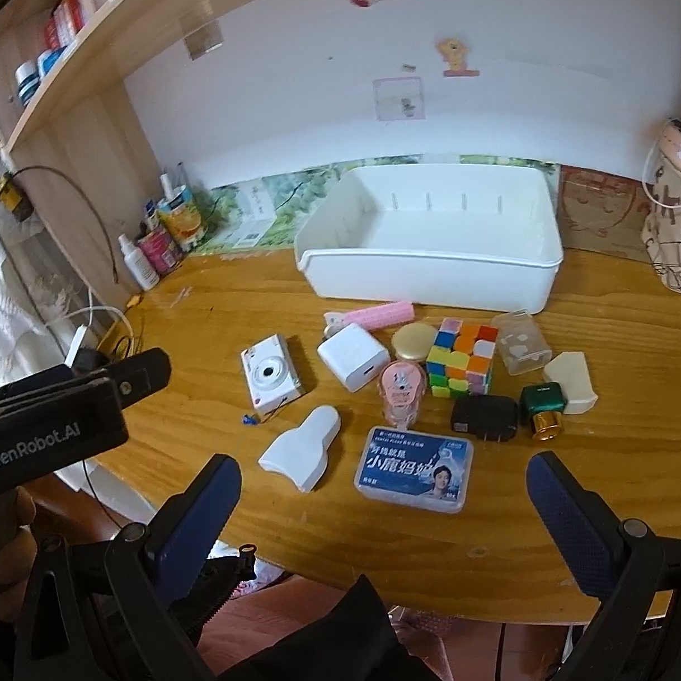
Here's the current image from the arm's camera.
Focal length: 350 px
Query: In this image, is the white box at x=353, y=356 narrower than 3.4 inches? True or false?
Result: true
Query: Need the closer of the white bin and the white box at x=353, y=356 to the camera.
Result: white box
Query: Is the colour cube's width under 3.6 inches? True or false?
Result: true
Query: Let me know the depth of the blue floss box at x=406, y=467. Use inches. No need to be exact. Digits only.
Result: 10
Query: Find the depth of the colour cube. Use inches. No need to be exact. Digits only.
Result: 11
